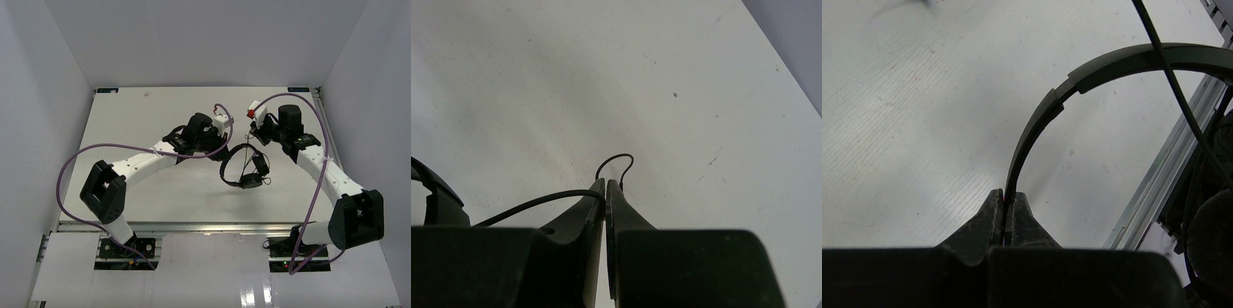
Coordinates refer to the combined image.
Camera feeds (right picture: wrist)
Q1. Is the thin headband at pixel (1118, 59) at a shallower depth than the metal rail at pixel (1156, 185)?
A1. yes

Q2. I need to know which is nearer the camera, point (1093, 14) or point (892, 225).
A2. point (892, 225)

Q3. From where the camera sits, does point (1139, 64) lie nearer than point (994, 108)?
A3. yes

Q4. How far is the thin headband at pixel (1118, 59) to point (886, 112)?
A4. 21.8 centimeters

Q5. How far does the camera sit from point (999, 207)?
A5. 11.8 centimeters

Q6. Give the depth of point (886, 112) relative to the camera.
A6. 26.0 centimeters

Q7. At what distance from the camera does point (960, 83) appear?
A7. 29.1 centimeters

